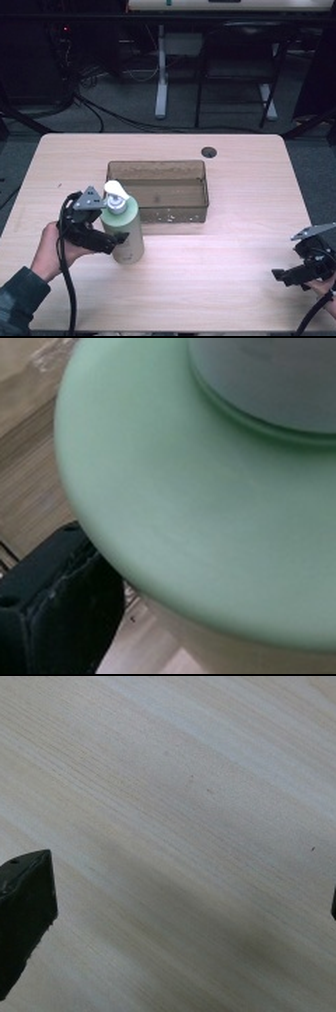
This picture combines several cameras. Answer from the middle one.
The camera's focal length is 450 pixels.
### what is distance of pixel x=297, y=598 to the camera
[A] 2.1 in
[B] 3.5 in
[A]

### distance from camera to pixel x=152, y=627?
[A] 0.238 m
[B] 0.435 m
[A]

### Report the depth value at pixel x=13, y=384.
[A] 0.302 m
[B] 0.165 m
[A]

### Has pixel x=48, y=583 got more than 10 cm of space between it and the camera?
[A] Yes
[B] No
[B]

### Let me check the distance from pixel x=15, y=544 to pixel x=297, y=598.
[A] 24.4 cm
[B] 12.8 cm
[A]

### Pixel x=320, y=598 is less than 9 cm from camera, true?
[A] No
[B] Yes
[B]

